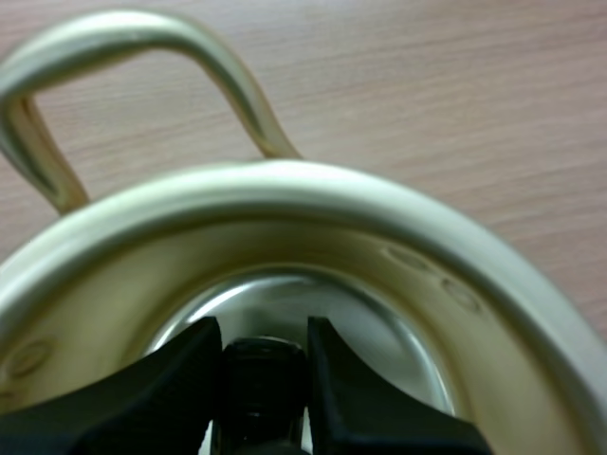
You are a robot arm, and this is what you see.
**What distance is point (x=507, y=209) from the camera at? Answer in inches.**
Approximately 5.7 in.

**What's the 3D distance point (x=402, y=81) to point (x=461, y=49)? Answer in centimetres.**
Approximately 2.9 cm.

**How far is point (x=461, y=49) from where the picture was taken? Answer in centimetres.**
Approximately 15.4 cm.

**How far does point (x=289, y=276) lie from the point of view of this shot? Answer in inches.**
Approximately 5.7 in.

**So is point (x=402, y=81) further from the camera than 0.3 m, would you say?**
No.

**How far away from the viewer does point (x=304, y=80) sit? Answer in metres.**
Approximately 0.157 m.

